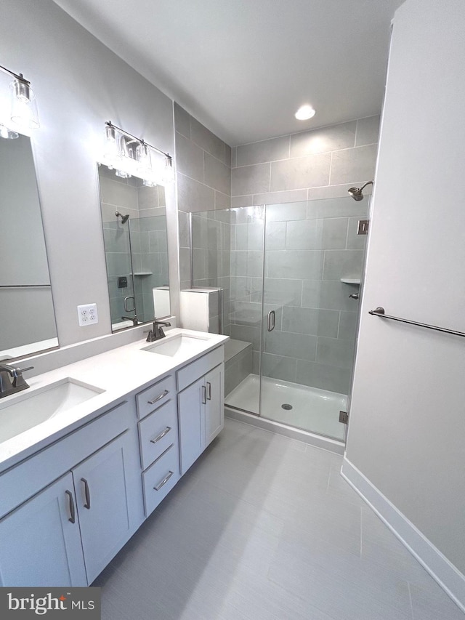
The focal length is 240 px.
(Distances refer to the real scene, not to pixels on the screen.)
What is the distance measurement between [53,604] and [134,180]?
6.70ft

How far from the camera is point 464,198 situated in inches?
37.4

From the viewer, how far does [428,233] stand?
3.55 feet

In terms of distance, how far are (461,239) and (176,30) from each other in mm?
1754

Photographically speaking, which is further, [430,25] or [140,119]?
[140,119]

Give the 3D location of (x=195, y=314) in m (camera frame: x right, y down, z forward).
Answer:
(-0.32, 0.04, 2.07)

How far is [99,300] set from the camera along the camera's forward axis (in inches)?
57.8

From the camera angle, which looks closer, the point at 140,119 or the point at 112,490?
the point at 112,490

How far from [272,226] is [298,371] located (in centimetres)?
153

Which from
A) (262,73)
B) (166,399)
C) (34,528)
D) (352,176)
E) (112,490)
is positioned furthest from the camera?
(352,176)

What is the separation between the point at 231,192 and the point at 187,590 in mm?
3001

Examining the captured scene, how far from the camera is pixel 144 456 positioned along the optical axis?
3.87 ft

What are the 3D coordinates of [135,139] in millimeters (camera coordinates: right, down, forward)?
(-608, -1070, 1518)

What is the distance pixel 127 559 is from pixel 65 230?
1.67 metres

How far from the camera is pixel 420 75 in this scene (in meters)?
1.08

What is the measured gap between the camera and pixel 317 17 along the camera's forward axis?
4.05ft

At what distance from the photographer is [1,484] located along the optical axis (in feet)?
2.24

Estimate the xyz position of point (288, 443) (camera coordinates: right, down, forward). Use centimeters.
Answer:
(45, 108, 195)

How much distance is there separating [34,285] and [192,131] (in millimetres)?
1747

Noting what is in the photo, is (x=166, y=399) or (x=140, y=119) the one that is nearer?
(x=166, y=399)

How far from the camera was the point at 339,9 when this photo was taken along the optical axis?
1.20 m

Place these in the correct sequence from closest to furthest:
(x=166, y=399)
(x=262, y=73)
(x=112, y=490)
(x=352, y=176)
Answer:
(x=112, y=490) < (x=166, y=399) < (x=262, y=73) < (x=352, y=176)

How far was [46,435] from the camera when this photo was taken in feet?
2.55
